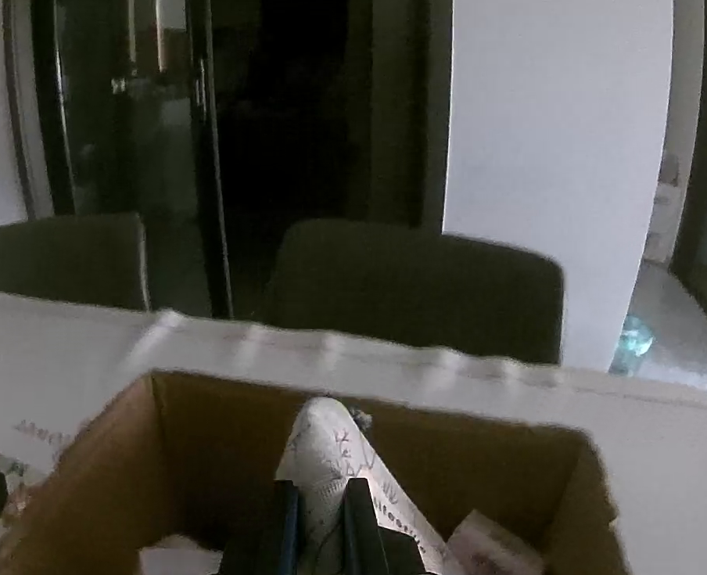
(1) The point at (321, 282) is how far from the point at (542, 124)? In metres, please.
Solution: 0.884 m
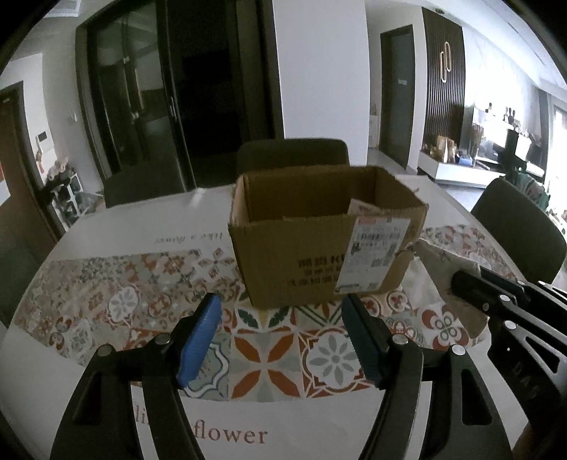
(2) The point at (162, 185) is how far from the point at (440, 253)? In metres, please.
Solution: 0.791 m
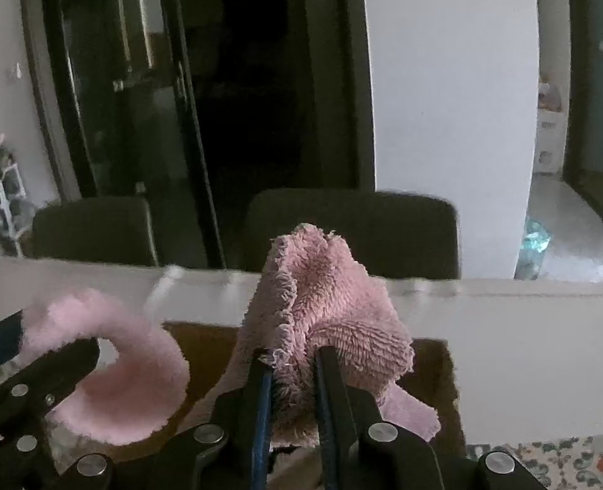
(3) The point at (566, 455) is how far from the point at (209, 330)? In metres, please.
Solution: 0.375 m
